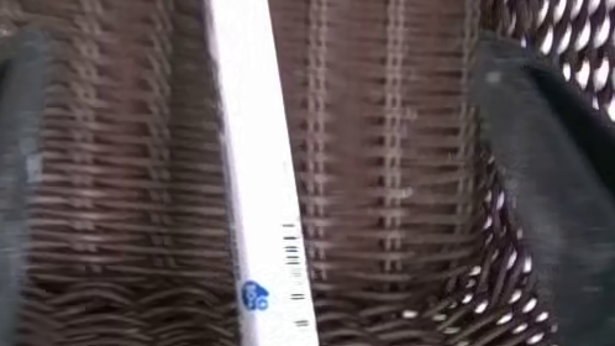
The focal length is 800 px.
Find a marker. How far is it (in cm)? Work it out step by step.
Location: (250, 127)
Edges: (220, 112), (285, 104)
Size in the image = √((285 − 220)² + (112 − 104)²) = 65 px
Actual size ≈ 1.6 cm
Depth = focal length × actual size ÷ size in the image = 800 × 1.6 ÷ 65 = 19.7 cm
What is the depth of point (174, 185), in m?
0.228
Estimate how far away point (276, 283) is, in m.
0.178
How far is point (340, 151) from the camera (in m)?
0.239
